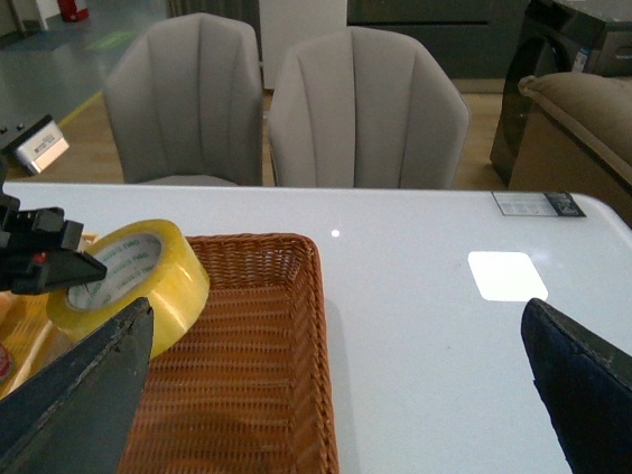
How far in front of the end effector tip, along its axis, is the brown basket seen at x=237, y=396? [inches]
About 8.5 in along the axis.
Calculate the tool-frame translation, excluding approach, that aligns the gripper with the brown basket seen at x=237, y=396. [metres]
Move 0.072 m to the left and 0.312 m down.
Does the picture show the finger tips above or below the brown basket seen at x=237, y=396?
In the picture, the finger tips are above the brown basket seen at x=237, y=396.
